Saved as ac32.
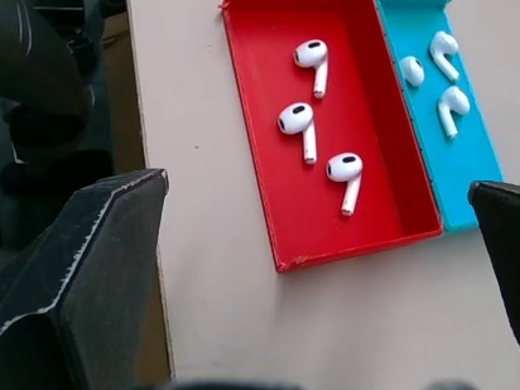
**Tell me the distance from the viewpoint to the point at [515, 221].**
3.3 inches.

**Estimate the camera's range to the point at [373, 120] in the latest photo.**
10.4 inches.

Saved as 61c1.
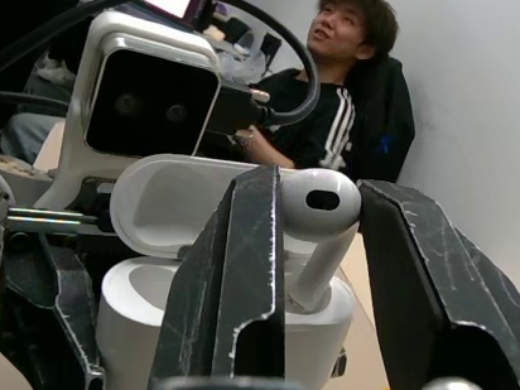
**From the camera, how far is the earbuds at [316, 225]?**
3.7 inches.

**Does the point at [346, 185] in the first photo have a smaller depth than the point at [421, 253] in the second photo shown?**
Nope.

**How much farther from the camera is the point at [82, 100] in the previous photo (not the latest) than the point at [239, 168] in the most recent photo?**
17.6 inches.

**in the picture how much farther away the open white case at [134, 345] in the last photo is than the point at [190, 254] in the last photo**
1.6 inches.

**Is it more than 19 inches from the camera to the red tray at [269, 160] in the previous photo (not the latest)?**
Nope.

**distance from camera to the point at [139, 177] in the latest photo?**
5.9 inches.

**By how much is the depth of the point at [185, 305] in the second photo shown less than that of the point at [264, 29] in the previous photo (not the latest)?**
7.9 inches.

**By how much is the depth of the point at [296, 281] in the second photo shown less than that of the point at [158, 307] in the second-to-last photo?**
3.9 inches.

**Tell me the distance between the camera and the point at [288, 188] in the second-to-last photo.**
9.6 inches.

